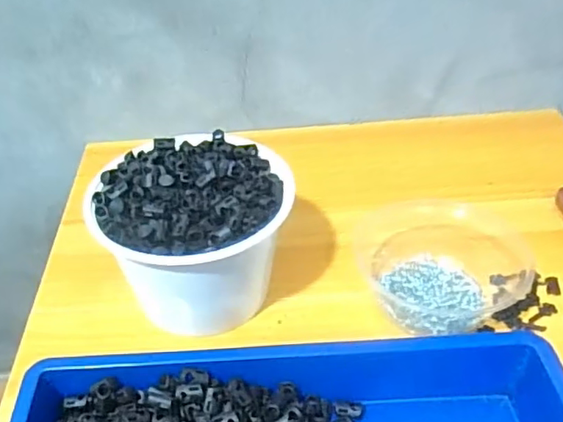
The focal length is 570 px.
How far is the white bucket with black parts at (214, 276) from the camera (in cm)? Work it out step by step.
Endpoints: (82, 205), (293, 205)
Actual span ≈ 18.6 cm
Span in the image = 293 - 82 = 211 px
Distance from the camera = focal length · actual span / span in the image = 570 · 18.6 / 211 = 50.2 cm
